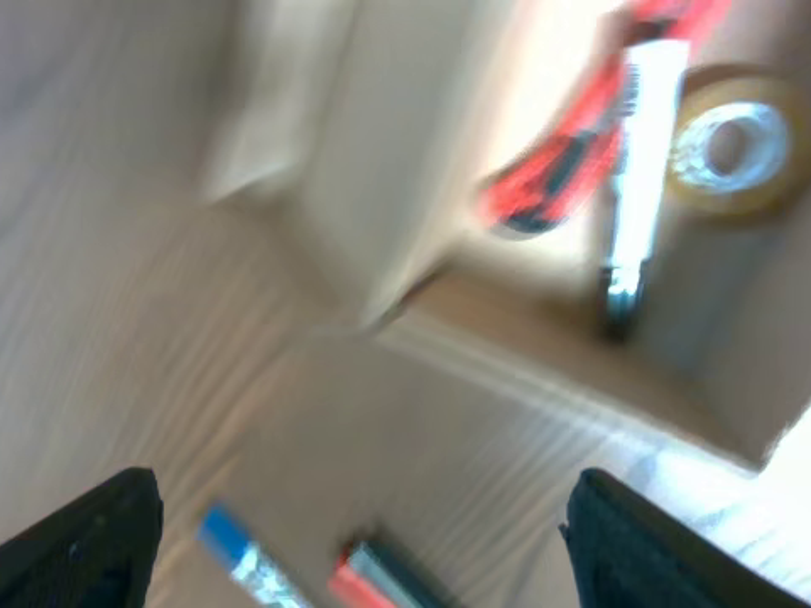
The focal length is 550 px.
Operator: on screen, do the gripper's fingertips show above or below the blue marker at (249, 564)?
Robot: above
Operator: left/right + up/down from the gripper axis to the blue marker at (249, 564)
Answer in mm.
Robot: left: 74; down: 251
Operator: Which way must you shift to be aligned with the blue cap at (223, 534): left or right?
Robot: left
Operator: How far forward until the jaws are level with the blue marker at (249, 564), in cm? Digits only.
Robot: 18.5
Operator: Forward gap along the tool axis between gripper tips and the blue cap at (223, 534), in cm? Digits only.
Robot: 19.9
